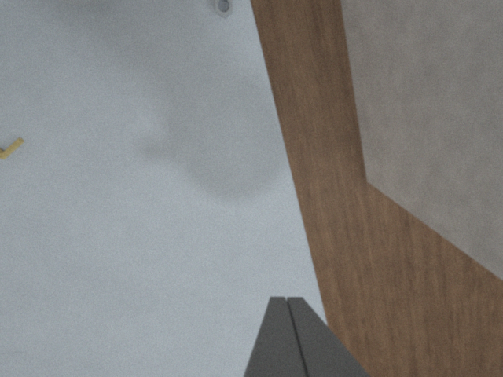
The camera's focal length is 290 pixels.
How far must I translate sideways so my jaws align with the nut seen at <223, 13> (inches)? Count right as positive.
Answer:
-1.1
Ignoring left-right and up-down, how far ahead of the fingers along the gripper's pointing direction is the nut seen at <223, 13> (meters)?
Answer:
0.087
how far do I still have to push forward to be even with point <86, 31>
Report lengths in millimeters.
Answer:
91
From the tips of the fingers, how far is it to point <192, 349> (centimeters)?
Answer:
17.0
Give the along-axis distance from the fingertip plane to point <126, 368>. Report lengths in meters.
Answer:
0.095
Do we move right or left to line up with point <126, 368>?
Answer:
left
